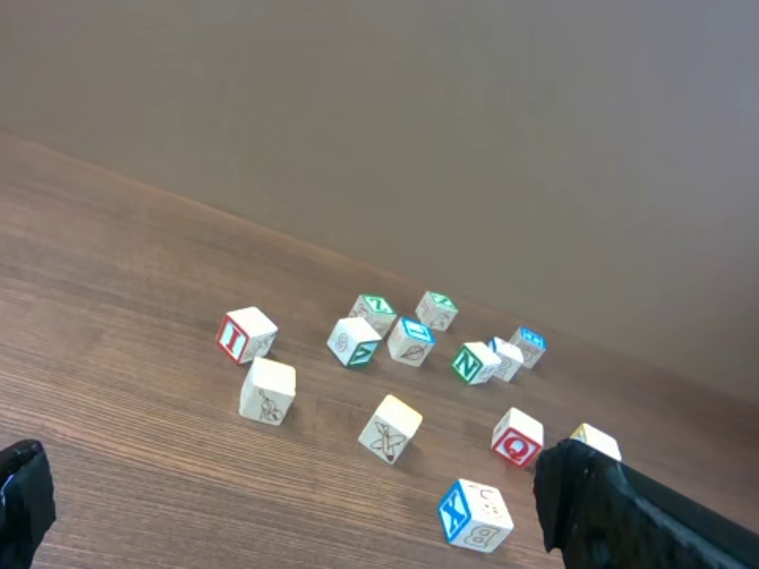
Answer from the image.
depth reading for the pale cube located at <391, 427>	36 cm.
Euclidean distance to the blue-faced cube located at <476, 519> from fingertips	26 cm.
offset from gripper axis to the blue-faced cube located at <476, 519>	Right 11 cm / down 19 cm.
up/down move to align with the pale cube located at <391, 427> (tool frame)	Down 17 cm.
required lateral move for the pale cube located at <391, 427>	Right.
